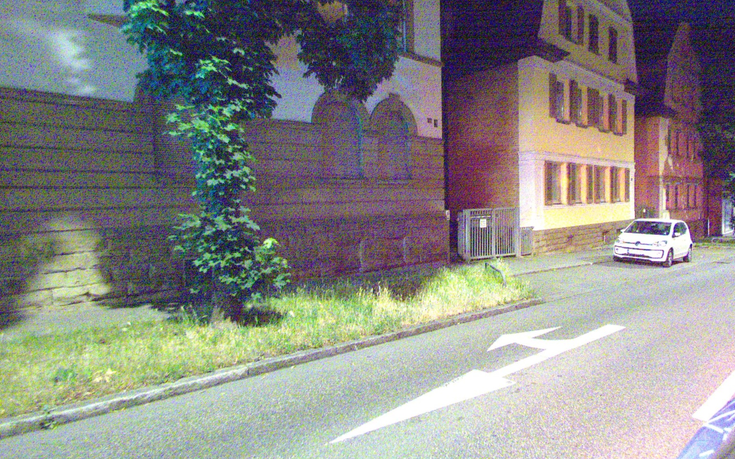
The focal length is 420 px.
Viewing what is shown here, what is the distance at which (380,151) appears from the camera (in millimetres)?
10123

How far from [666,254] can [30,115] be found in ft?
51.6

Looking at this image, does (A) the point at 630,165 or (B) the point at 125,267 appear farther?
(A) the point at 630,165

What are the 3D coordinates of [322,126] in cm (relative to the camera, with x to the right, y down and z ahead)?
(-95, -210, 890)

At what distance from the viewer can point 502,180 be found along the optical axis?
1551cm

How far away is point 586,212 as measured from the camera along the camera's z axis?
16.9 meters

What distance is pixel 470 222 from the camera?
12174mm

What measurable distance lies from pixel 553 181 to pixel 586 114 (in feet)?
13.3

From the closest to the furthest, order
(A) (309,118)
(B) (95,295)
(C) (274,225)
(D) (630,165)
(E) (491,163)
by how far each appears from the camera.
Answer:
(B) (95,295) < (C) (274,225) < (A) (309,118) < (E) (491,163) < (D) (630,165)

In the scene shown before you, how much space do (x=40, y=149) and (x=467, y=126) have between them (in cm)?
1389

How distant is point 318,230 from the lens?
888 cm

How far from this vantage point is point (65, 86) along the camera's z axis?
621 centimetres

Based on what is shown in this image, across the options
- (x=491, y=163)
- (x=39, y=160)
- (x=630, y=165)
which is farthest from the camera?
(x=630, y=165)

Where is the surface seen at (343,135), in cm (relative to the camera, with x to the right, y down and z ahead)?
(-54, -203, 944)

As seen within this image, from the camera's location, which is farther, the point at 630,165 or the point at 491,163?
the point at 630,165

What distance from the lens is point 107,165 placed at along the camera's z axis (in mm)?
6534

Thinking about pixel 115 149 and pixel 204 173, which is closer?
pixel 204 173

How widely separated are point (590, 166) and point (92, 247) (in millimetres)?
17054

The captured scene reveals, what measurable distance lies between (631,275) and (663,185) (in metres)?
15.3

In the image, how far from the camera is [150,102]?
6.92m

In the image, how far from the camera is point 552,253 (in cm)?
1478

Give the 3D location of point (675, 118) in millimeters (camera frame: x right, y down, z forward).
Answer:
(17615, -6122, 23588)

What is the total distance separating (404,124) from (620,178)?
13.9m
